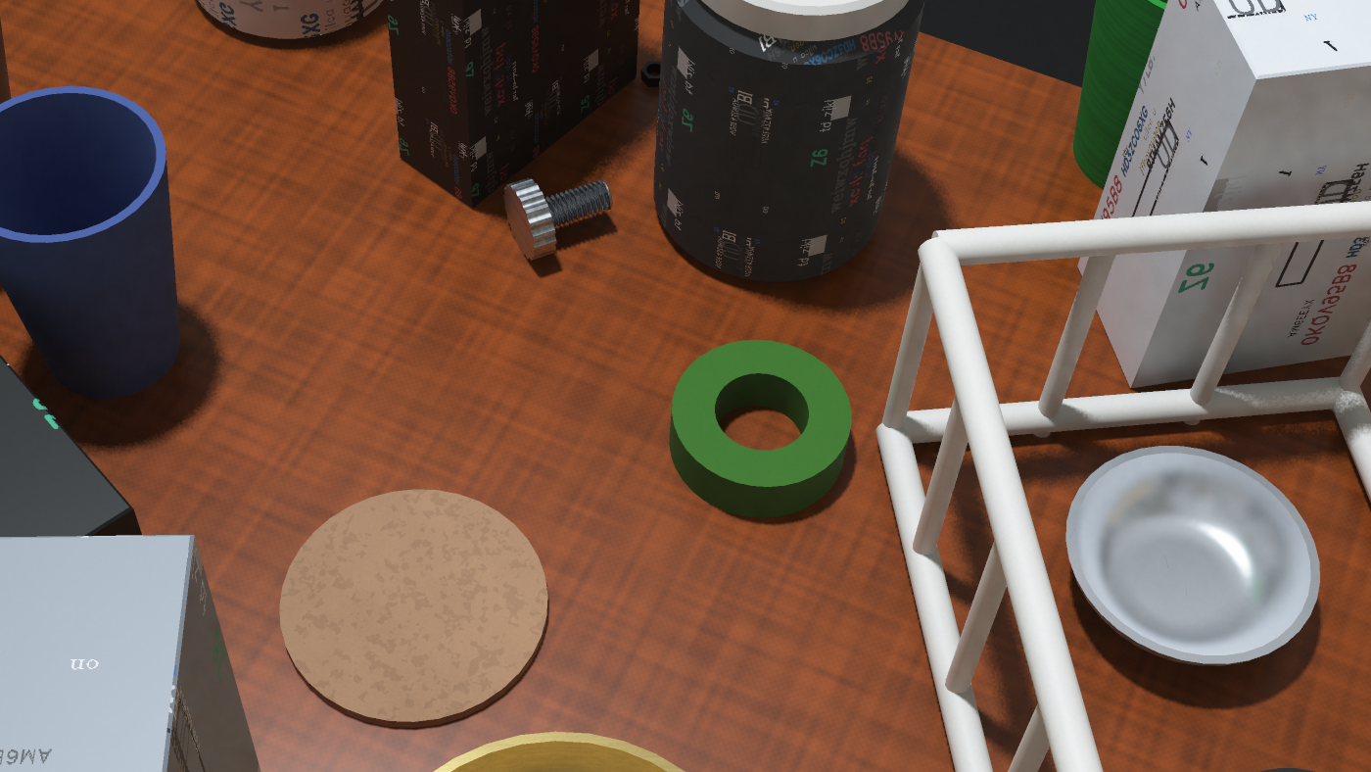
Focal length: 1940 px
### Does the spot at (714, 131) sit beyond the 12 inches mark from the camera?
Yes.

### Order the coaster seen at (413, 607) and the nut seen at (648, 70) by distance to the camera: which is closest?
The coaster.

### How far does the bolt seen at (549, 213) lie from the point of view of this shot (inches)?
Around 27 inches.

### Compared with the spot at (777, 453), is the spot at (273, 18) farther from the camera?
Yes.

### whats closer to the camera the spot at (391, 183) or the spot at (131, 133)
The spot at (131, 133).

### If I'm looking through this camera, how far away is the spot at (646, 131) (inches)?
Around 30 inches.

